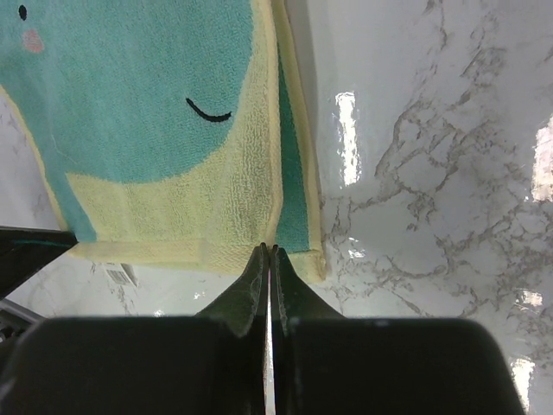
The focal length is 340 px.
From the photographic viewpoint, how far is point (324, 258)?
0.168 metres

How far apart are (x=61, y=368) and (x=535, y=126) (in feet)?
0.447

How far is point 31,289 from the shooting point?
40.8 cm

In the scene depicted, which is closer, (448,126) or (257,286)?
(257,286)

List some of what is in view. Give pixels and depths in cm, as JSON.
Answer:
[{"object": "towel", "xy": [147, 121], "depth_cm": 19.8}]

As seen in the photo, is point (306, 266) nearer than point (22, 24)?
Yes

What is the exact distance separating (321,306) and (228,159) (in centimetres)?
11.0

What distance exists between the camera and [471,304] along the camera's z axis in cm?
13.7

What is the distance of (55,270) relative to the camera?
1.148ft

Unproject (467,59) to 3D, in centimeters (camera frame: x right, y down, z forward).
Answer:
(6.4, -5.0, 11.2)

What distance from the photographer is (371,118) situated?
0.134 meters

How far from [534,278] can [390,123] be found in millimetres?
78

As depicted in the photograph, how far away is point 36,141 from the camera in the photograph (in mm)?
273

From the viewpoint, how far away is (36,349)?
0.107ft

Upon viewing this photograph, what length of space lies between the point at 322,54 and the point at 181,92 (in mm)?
80

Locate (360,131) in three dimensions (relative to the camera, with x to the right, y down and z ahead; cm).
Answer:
(3.5, -3.1, 13.8)

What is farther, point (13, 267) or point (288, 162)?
point (13, 267)

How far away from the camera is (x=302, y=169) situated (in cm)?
15.8
